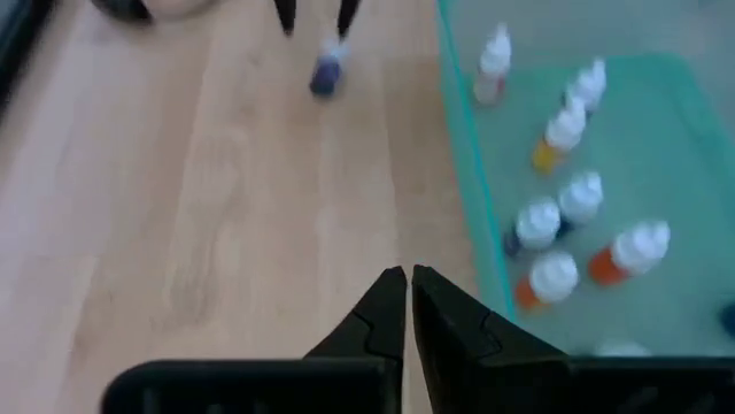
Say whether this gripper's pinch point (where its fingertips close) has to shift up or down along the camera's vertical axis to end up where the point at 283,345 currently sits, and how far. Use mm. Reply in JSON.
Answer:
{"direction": "down", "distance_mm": 52}

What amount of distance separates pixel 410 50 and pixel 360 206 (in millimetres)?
134

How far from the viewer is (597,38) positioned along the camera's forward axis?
0.25 metres

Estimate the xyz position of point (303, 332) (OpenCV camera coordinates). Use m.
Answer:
(-0.035, 0.065, 0.197)

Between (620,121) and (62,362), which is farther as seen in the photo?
(620,121)

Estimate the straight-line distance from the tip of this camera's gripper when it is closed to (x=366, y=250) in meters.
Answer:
0.11

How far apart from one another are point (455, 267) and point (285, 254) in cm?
9.8

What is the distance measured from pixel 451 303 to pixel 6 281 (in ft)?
0.93

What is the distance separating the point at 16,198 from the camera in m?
0.25

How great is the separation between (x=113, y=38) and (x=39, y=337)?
0.25m

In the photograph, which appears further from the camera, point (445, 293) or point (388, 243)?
point (388, 243)

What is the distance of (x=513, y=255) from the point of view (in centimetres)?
20.5

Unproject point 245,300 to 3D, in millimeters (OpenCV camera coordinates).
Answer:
(-70, 50, 208)

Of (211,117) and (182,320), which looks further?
(211,117)

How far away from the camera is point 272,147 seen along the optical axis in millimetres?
252

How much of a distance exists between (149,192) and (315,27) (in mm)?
178

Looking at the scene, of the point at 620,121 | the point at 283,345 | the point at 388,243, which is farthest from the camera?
the point at 620,121

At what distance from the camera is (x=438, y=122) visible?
24.9 centimetres

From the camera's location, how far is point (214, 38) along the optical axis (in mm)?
304

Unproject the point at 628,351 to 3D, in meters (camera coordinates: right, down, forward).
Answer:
(0.126, 0.069, 0.179)

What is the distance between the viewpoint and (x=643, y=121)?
0.24 meters

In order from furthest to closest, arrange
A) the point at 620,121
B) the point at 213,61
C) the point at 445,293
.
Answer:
the point at 213,61 → the point at 620,121 → the point at 445,293

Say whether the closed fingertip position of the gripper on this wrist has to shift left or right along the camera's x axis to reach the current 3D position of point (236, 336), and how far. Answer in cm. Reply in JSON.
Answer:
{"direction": "left", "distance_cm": 8.2}

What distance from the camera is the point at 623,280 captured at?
18.4 cm

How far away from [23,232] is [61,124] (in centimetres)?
8.9

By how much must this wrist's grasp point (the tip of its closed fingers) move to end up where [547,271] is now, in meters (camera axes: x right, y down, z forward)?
(0.068, 0.008, 0.054)

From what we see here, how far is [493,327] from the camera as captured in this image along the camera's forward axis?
6.8 centimetres
